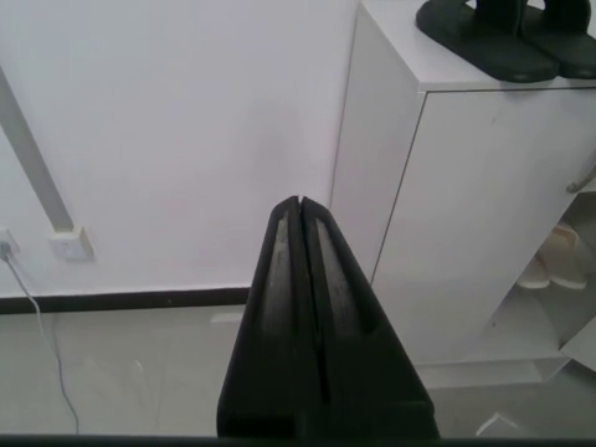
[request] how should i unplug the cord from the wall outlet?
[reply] grip the plug, don't yank the cord
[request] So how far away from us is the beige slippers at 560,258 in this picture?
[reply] 758 mm
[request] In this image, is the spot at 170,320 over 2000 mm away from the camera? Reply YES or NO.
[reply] NO
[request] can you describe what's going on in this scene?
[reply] a gripper is pointing toward a plain wall with a cabinet on the right. there's footwear on top of the cabinet and a lighter pair on a shelf inside it. over on the left, a cord runs from a wall outlet down to the shiny floor.
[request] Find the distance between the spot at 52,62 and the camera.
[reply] 538 mm
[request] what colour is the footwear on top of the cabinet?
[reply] black
